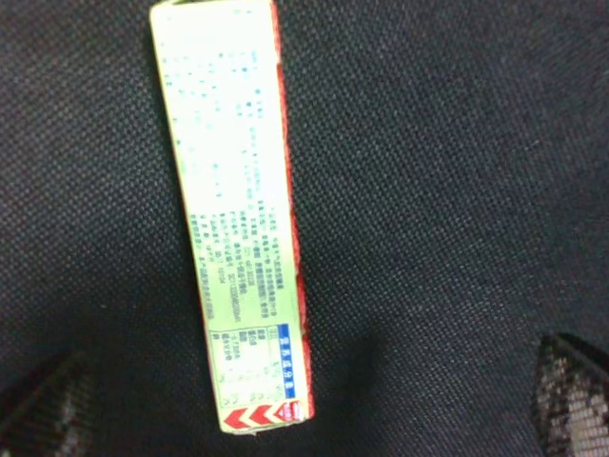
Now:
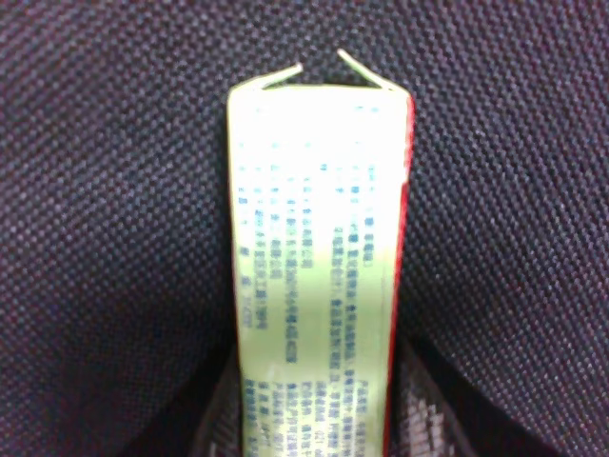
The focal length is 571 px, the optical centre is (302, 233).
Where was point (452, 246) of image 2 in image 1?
[367, 130]
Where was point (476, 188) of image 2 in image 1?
[383, 87]
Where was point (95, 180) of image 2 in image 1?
[116, 72]
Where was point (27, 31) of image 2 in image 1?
out of view
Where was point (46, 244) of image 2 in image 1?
[79, 119]
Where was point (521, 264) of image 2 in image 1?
[415, 144]
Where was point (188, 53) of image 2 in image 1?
out of view
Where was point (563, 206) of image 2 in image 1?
[443, 102]
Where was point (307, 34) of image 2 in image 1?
out of view
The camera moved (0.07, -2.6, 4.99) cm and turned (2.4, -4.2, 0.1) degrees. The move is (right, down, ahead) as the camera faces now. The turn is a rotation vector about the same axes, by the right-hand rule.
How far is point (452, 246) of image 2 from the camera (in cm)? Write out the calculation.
Same point in image 1: (367, 130)
Lens distortion: small
With the camera's turn undone = (367, 130) rotated by (-2.4, 4.2, -0.1) degrees = (409, 153)
Disparity in y = 153 - 246 = -93 px
Pixels from centre = 153 - 233 = -80 px
Depth = (focal length * move down - pixels from centre * move ahead) / disparity = (571 * (-2.6) - (-80) * 4.99) / (-93) = (-1484.6 - (-399.2)) / (-93) = -1085.4 / (-93) = 11.7 cm
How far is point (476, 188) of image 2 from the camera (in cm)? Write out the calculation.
Same point in image 1: (383, 87)
Lens distortion: small
With the camera's turn undone = (383, 87) rotated by (-2.4, 4.2, -0.1) degrees = (425, 110)
Disparity in y = 110 - 188 = -78 px
Pixels from centre = 110 - 233 = -123 px
Depth = (focal length * move down - pixels from centre * move ahead) / disparity = (571 * (-2.6) - (-123) * 4.99) / (-78) = (-1484.6 - (-613.77)) / (-78) = -870.83 / (-78) = 11.2 cm
